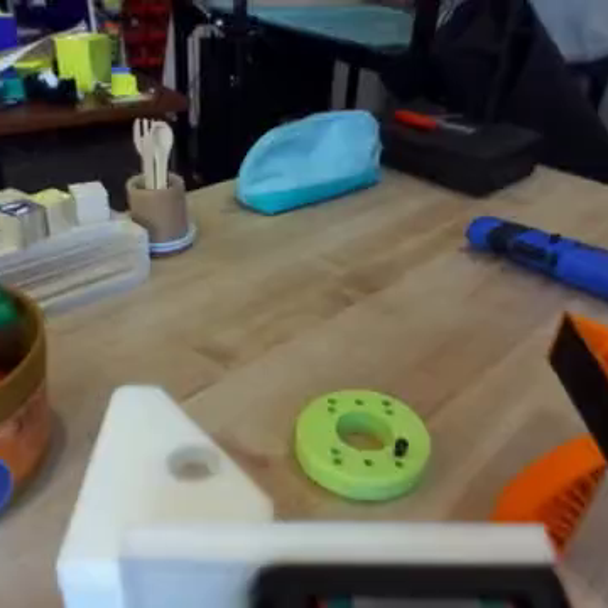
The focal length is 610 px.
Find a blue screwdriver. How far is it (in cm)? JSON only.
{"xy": [605, 272], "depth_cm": 58.6}
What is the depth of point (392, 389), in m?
0.475
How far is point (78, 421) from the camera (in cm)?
42.7
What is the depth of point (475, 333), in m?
0.548
